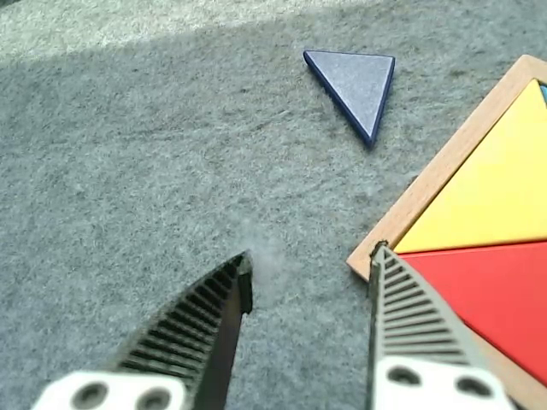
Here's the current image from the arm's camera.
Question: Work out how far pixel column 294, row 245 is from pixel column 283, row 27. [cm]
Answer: 13.1 cm or so.

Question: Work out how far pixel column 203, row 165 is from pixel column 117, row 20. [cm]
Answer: 14.6 cm or so.

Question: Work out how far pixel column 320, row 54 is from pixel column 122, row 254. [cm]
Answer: 14.4 cm or so.

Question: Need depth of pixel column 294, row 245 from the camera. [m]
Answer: Around 0.174 m.

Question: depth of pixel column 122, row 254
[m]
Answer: 0.199 m or so.

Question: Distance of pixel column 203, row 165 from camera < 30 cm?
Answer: Yes

